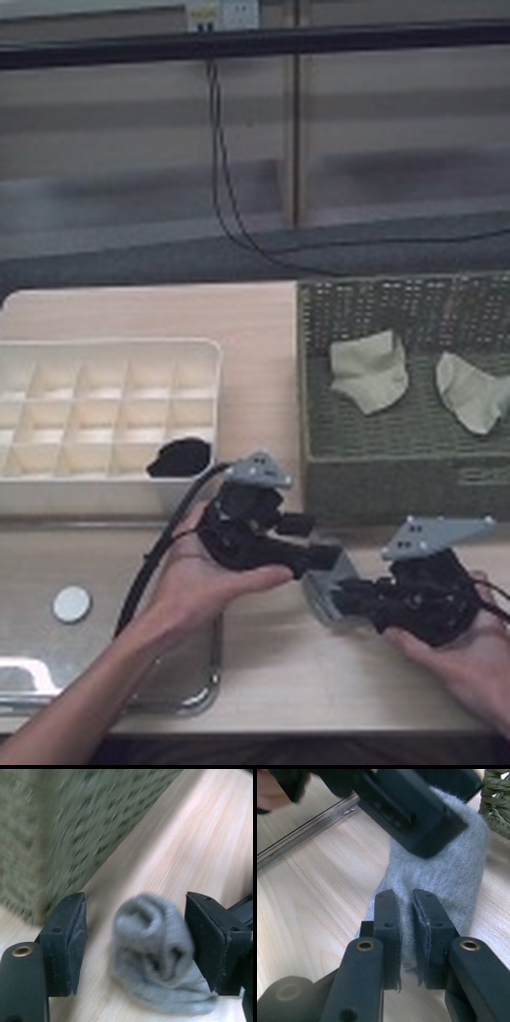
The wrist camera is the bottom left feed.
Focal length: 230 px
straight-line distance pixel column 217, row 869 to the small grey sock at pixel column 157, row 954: 14.0 cm.
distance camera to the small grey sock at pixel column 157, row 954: 9.4 cm.
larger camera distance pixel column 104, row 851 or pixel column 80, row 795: Pixel column 104, row 851.
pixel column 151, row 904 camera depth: 9.6 cm.
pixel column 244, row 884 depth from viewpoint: 20.9 cm.
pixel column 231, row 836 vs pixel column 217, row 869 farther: Pixel column 231, row 836.
